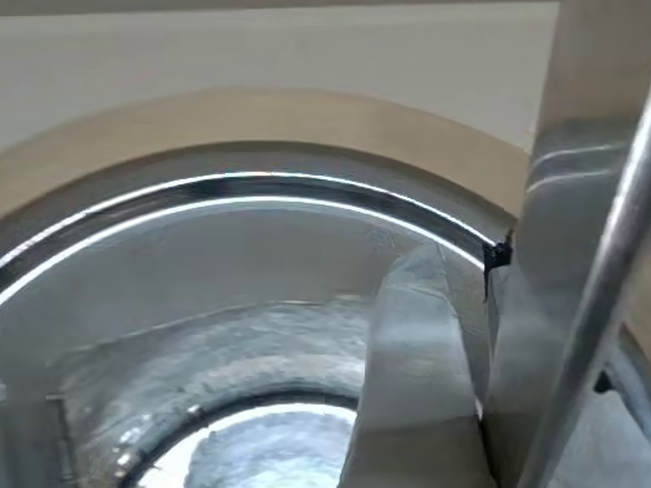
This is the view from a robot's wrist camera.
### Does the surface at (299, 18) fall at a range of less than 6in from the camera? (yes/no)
No

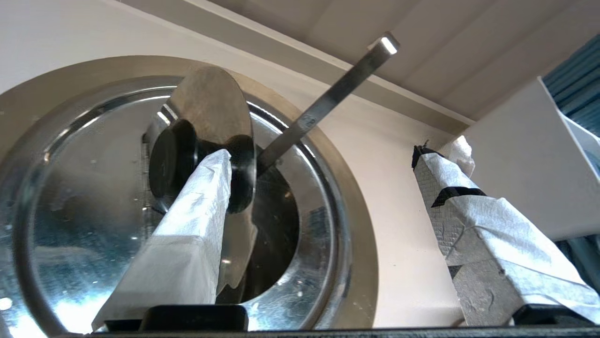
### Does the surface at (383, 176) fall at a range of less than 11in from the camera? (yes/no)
No

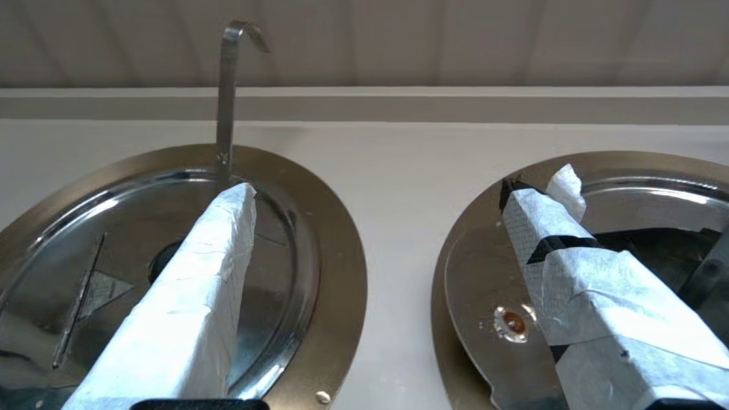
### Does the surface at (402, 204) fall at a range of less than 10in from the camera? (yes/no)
No

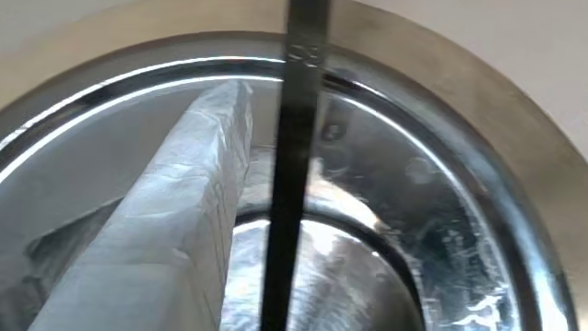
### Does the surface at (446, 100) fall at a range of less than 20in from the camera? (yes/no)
Yes

